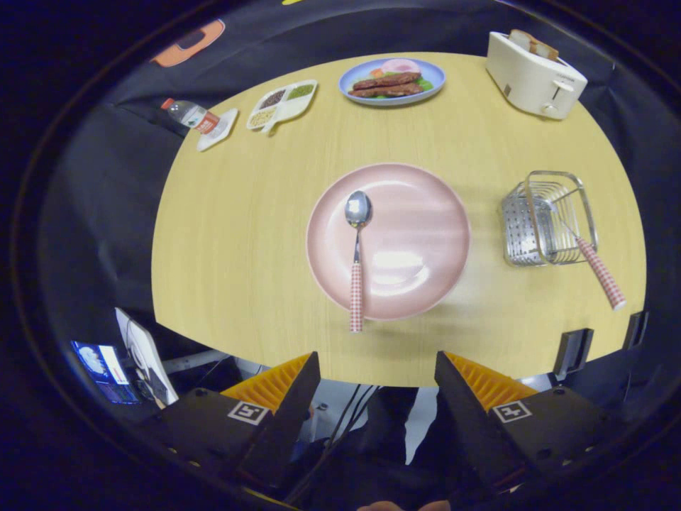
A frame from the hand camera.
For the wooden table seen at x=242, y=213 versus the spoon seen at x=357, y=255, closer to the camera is the spoon.
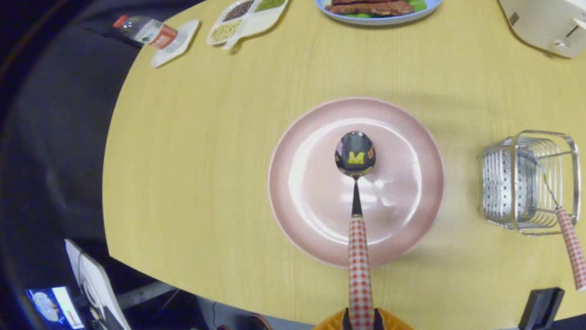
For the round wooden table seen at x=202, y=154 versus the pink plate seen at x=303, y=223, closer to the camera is the pink plate.
